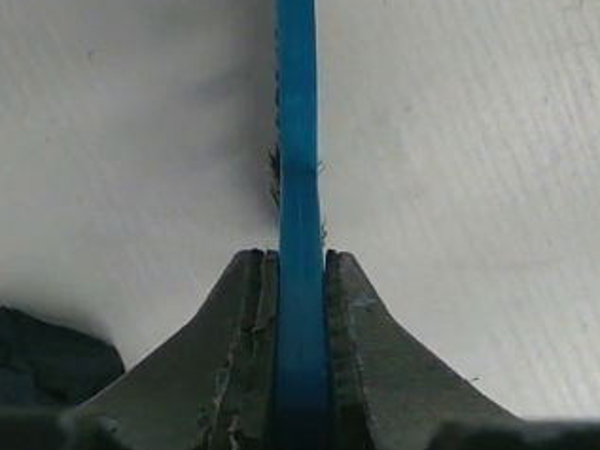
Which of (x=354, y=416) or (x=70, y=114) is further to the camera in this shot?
(x=70, y=114)

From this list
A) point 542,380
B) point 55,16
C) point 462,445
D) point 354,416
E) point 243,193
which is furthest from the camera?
point 542,380

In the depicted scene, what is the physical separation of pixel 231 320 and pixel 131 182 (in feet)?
0.52

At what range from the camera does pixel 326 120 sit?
9.82 inches

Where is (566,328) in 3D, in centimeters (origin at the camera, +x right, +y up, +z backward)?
(9.3, -3.5, -28.3)

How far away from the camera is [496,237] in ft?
0.88

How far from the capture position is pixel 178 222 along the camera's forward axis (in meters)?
0.26

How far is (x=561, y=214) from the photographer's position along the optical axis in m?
0.27

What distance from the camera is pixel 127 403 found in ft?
0.27

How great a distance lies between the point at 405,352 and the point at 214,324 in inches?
0.98

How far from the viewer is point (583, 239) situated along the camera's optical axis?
10.58 inches

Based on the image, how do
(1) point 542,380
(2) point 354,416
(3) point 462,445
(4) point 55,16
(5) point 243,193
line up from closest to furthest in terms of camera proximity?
(3) point 462,445 < (2) point 354,416 < (4) point 55,16 < (5) point 243,193 < (1) point 542,380

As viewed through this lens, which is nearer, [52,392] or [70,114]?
[70,114]

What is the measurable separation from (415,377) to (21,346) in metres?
0.20

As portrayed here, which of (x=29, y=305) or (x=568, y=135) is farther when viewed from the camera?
(x=29, y=305)

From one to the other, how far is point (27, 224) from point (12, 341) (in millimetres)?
37

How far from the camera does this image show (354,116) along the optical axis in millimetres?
249

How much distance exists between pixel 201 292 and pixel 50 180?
0.06 metres

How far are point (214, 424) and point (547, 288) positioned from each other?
221 millimetres

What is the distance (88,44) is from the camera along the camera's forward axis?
0.24m

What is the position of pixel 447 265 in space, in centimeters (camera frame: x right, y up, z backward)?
(5.0, -1.3, -27.2)

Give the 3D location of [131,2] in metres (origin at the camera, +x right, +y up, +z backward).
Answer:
(-0.047, 0.064, -0.233)

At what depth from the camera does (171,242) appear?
0.872ft
